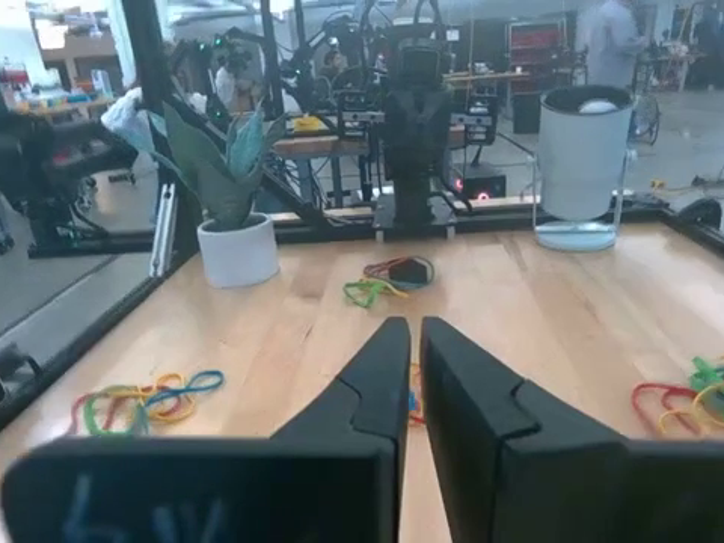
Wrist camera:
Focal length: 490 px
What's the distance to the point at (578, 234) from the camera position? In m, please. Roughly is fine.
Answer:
0.65 m, roughly.
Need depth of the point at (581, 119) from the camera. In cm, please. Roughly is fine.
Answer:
Somewhere near 56 cm.
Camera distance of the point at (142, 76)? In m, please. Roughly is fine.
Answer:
Close to 0.59 m.
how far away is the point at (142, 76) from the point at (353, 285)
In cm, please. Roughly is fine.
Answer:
I get 36 cm.
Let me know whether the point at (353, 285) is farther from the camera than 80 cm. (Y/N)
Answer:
N
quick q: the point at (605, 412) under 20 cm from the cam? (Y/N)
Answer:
N
